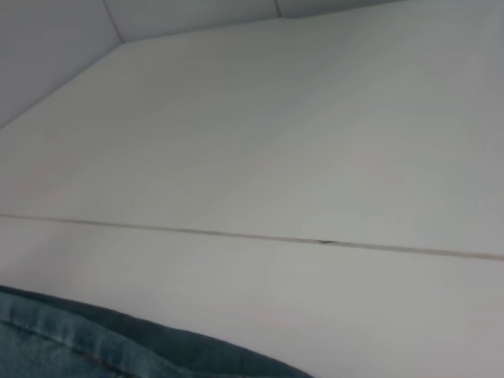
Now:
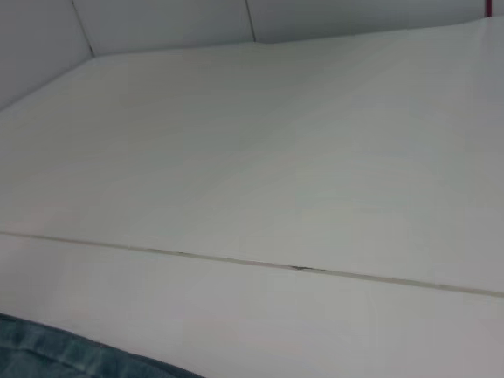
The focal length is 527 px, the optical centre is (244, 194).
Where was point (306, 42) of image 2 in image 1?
[329, 15]
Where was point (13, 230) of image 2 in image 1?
[53, 214]
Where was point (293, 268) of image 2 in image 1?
[314, 242]
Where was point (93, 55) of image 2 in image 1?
[121, 41]
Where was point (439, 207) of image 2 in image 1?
[459, 177]
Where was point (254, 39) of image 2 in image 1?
[279, 15]
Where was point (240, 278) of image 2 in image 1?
[264, 253]
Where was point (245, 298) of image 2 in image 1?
[269, 271]
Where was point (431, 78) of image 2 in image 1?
[456, 45]
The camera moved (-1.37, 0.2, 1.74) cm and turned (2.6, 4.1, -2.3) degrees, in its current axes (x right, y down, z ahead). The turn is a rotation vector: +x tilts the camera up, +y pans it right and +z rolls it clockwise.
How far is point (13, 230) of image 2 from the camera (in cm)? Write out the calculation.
Match in image 1: (53, 214)
Lens distortion: small
Without the rotation = (53, 214) rotated by (-2.6, -4.1, 2.3) degrees = (7, 230)
Parallax in x = 7 − 13 = -6 px, too small to triangulate
Depth by eye ≈ 56.8 cm
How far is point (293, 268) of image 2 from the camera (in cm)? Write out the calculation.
Match in image 1: (314, 242)
Lens distortion: small
Without the rotation = (314, 242) rotated by (-2.6, -4.1, 2.3) degrees = (274, 268)
Parallax in x = 274 − 293 = -19 px
Pixels from centre = 274 − 244 = 30 px
Depth = (focal length × move right − pixels from centre × move ahead) / parallax = (527 × (-1.37) − 30 × 1.74) / (-19) = (-721.99 − 52.2) / (-19) = -774.19 / (-19) = 40.7 cm
